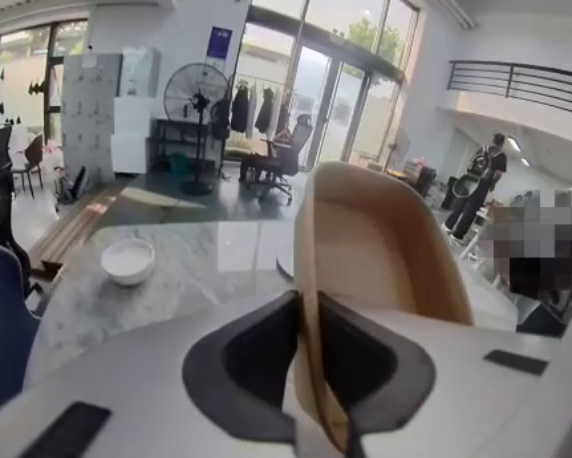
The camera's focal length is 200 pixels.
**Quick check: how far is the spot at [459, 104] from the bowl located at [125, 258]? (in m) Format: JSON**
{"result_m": 5.9}

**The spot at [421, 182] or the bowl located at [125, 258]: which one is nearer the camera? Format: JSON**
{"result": "bowl located at [125, 258]"}

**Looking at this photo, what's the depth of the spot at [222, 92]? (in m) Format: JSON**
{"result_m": 2.5}

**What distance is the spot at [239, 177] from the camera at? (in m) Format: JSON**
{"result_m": 3.0}

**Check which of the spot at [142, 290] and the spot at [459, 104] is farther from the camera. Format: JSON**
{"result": "spot at [459, 104]"}

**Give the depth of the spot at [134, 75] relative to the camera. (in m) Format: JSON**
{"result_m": 1.8}

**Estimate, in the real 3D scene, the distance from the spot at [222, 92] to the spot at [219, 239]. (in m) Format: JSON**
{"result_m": 3.0}

